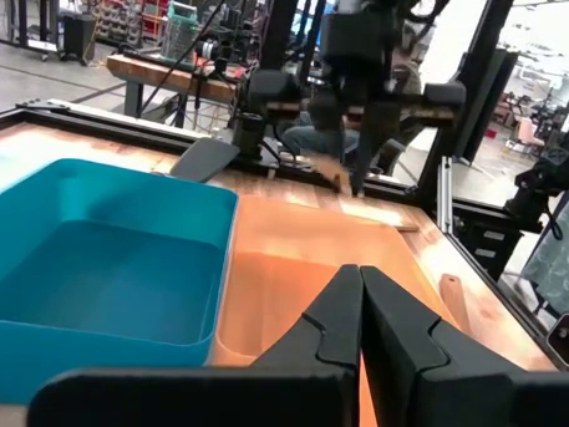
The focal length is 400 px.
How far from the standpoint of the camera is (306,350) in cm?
6.3

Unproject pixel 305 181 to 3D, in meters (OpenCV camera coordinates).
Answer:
(0.044, -0.064, 0.804)

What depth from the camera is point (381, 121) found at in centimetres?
33.8

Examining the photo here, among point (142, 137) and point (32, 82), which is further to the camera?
point (32, 82)

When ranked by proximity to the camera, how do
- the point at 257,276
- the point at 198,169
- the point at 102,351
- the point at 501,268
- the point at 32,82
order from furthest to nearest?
the point at 32,82 → the point at 501,268 → the point at 198,169 → the point at 257,276 → the point at 102,351

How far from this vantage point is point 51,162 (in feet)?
1.393

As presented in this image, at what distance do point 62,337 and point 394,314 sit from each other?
0.228 metres

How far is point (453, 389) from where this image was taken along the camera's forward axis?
4.5 cm

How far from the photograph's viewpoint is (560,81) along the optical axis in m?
3.406

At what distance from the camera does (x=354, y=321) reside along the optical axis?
0.073 m

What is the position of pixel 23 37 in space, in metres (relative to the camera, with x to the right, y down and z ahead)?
(-2.438, -1.647, 4.028)

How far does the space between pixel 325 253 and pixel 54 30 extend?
4602 millimetres

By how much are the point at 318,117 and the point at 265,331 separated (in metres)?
0.194

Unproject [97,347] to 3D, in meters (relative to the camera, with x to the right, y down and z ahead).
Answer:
(-0.108, 0.079, 0.244)

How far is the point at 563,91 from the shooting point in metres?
3.417

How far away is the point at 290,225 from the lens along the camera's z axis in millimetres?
498

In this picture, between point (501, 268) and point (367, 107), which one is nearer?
point (367, 107)

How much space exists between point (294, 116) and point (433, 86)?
0.133 m

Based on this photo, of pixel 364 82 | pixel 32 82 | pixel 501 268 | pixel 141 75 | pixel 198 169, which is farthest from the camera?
pixel 32 82

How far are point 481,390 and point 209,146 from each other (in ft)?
2.376

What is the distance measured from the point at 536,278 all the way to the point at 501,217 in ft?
3.549

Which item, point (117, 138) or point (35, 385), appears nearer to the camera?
point (35, 385)

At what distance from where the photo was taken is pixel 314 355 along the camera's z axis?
61 mm
